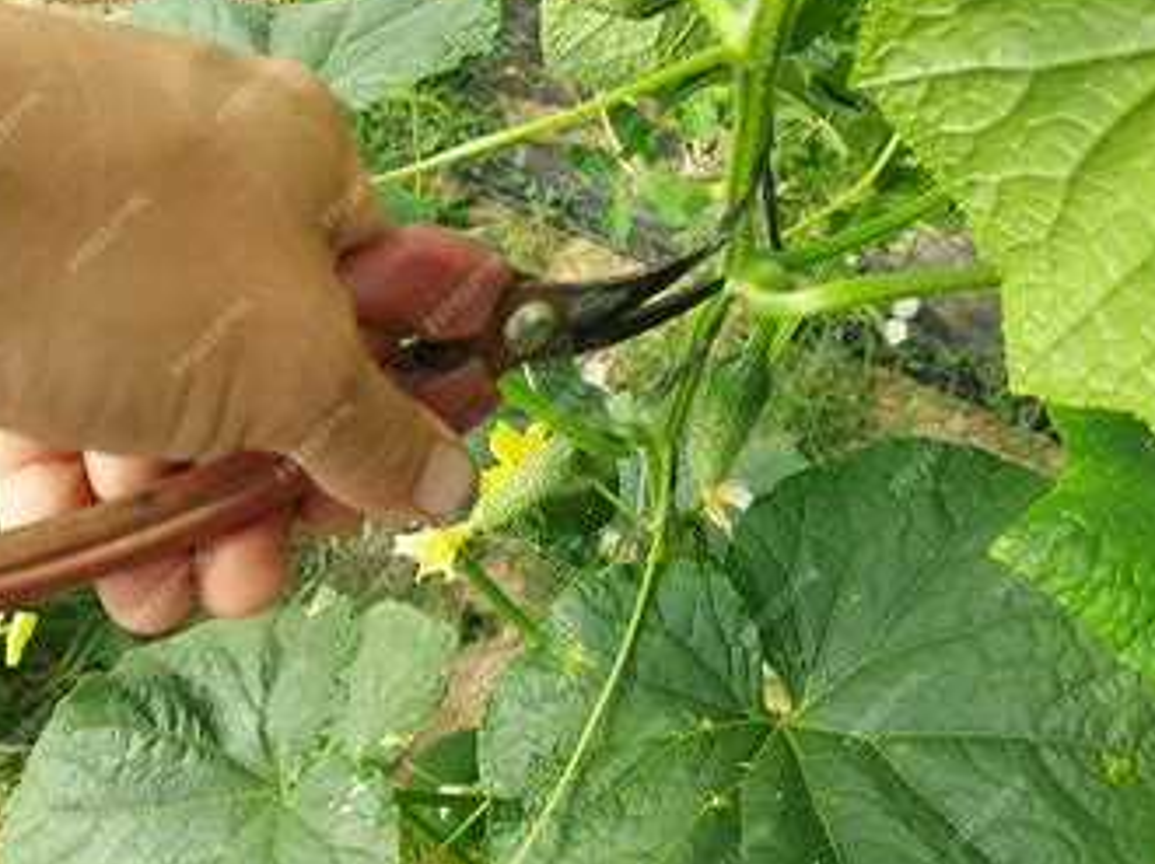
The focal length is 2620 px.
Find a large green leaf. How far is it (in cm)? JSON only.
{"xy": [341, 26], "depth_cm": 76.4}
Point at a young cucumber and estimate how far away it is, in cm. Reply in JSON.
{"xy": [736, 393], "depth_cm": 60.7}
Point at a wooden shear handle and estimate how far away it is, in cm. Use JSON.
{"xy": [103, 536], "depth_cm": 55.0}
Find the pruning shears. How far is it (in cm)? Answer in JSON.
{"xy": [285, 480], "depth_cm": 56.8}
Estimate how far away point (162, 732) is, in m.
0.774
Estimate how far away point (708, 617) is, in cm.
65.6
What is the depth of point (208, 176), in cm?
49.9
